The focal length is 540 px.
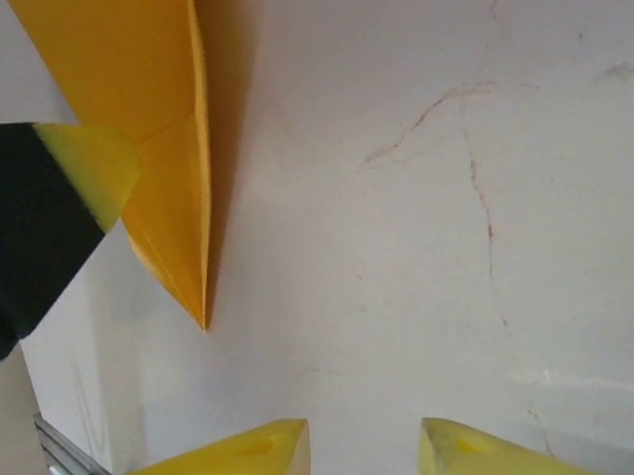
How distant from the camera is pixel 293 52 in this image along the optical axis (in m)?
0.172

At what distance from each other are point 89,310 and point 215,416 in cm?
17.7

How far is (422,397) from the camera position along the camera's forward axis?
162 mm

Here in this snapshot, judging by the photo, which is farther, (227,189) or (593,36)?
(227,189)

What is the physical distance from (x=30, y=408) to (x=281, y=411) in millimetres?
606

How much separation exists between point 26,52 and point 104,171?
26.7cm

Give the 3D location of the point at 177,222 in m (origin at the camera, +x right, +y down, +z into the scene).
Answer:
(-0.058, -0.006, 0.229)

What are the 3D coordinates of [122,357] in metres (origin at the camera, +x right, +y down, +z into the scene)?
(-0.133, 0.083, 0.378)

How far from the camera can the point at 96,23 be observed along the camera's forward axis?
192 millimetres

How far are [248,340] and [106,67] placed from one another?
120mm

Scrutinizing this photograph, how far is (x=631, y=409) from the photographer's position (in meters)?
0.112

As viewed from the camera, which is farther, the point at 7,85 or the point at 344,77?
the point at 7,85

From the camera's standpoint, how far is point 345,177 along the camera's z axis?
0.166 meters

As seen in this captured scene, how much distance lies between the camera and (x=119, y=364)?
0.387 metres

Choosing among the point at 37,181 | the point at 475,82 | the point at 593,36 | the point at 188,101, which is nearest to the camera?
the point at 593,36

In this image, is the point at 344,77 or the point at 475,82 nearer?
the point at 475,82

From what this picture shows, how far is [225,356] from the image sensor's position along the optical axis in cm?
25.7

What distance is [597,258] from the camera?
111 mm

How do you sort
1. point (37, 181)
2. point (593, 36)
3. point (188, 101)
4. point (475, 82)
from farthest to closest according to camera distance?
point (188, 101) > point (37, 181) > point (475, 82) > point (593, 36)

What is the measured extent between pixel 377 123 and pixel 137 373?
0.913 feet

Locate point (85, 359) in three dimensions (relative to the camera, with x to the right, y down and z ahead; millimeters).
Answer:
(-191, 101, 455)

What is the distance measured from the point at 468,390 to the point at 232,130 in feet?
0.419

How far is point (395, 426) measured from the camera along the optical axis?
0.572 ft
